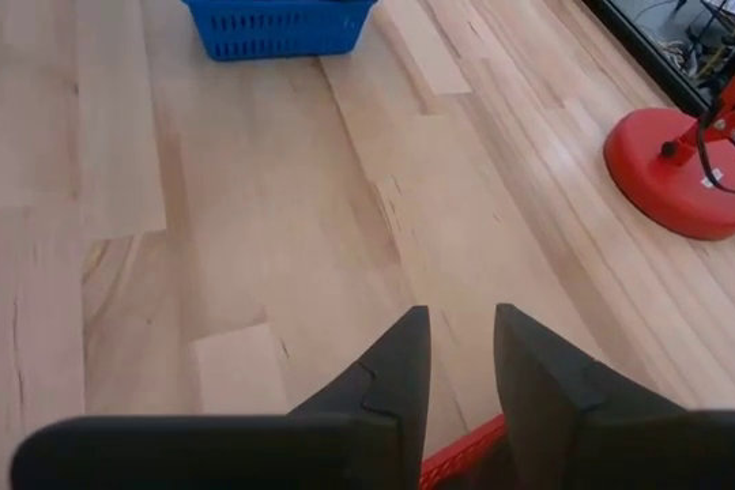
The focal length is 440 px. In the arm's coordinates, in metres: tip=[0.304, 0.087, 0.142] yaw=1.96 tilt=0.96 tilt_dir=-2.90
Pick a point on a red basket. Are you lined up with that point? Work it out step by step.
Red basket: at (456, 458)
Spot straight below the gripper: (384, 439)
Gap right in the image ≈ 0.026 m
Gap up in the image ≈ -0.016 m
Image right, in the arm's axes = (cos(yaw), sin(yaw)) = (cos(1.96), sin(1.96)) = (-0.379, 0.925)
Image up, in the arm's axes = (-sin(yaw), cos(yaw)) = (-0.925, -0.379)
Move = gap right * image right + gap up * image up = 0.026 * (-0.379, 0.925) + (-0.016) * (-0.925, -0.379) = (0.005, 0.030) m
Target = tip + move = (0.304, 0.087) + (0.005, 0.030) = (0.309, 0.117) m
Length of the move = sqrt(0.005^2 + 0.030^2) = 0.030 m
Lined up (within 0.02 m)? 0.030 >= 0.02, so no
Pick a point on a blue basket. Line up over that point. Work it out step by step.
Blue basket: at (251, 29)
Spot straight below the gripper: (384, 439)
Gap right in the image ≈ -0.125 m
Gap up in the image ≈ 0.287 m
Image right, in the arm's axes = (cos(yaw), sin(yaw)) = (cos(1.96), sin(1.96)) = (-0.379, 0.925)
Image up, in the arm's axes = (-sin(yaw), cos(yaw)) = (-0.925, -0.379)
Move = gap right * image right + gap up * image up = -0.125 * (-0.379, 0.925) + 0.287 * (-0.925, -0.379) = (-0.218, -0.224) m
Target = tip + move = (0.304, 0.087) + (-0.218, -0.224) = (0.086, -0.137) m
Length of the move = sqrt((-0.218)^2 + (-0.224)^2) = 0.313 m
Lined up before moving (within 0.02 m)? 0.313 >= 0.02, so no
